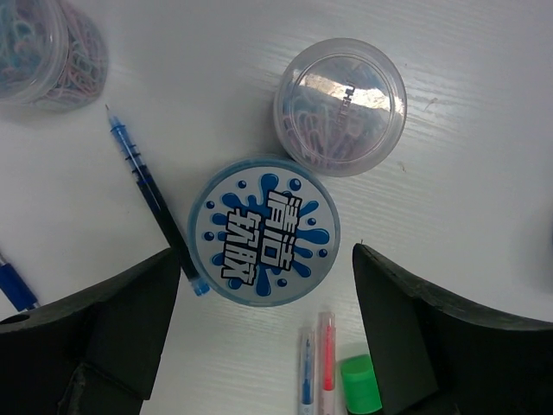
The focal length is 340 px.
[request] Range to the blue tub at pixel (263, 231)?
[reply] 5.6 in.
[request] depth from camera for the spot at (481, 41)
[reply] 7.8 in.
[request] depth of the spot at (178, 194)
[reply] 8.1 in.
[request] Which has the larger depth value, the spot at (105, 255) or the spot at (357, 114)?
[reply] The spot at (105, 255).
[request] How far does the spot at (286, 209) lie from the point of view of this shot?
[reply] 5.5 in.
